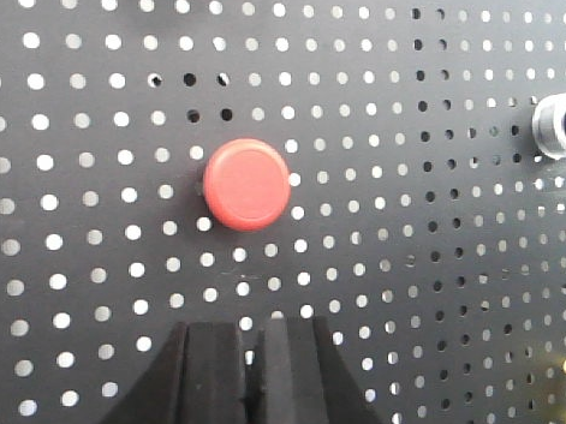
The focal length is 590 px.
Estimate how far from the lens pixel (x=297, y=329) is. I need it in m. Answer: Roughly 0.108 m
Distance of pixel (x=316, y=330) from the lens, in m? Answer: Roughly 0.109 m
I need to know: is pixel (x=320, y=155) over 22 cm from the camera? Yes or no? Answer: Yes
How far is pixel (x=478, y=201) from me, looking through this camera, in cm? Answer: Roughly 34.2 cm
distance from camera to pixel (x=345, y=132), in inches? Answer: Roughly 11.6 in
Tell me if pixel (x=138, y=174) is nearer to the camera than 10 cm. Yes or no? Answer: No
